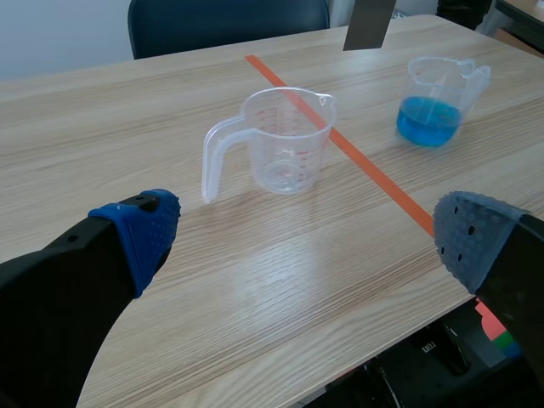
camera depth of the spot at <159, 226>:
11 centimeters
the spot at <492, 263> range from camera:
9 centimeters
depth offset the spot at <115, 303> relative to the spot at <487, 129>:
-39 centimeters
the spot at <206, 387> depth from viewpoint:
24 centimeters
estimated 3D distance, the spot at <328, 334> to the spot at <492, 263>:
20 centimeters
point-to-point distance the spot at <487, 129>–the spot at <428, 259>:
28 centimeters
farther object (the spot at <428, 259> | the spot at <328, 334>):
The spot at <428, 259>
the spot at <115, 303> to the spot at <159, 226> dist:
3 centimeters
